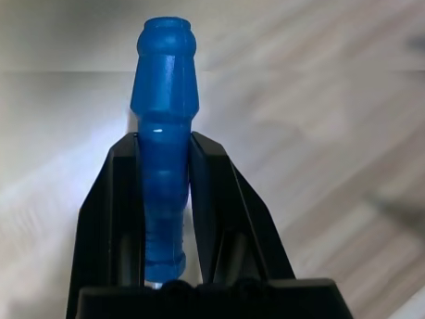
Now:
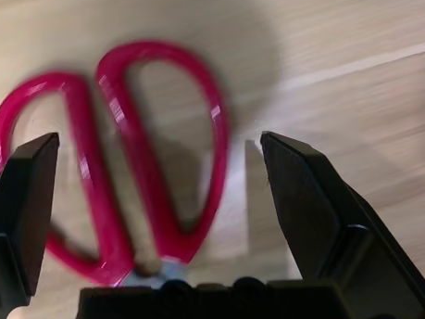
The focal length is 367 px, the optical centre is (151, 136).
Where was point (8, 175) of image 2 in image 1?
on the gripper
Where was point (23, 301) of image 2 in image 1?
on the gripper
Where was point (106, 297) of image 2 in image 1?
on the gripper
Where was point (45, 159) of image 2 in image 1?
on the gripper
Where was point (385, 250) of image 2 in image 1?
on the gripper
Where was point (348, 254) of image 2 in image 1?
on the gripper
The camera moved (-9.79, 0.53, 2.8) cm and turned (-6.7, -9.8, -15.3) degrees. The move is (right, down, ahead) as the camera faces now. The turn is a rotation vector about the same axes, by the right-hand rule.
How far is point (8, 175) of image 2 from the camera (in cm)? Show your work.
Same point in image 1: it moves with the camera, so can't triangulate
Estimated depth ≈ 10.0 cm
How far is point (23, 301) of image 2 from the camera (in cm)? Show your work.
Same point in image 1: it moves with the camera, so can't triangulate
Estimated depth ≈ 9.5 cm
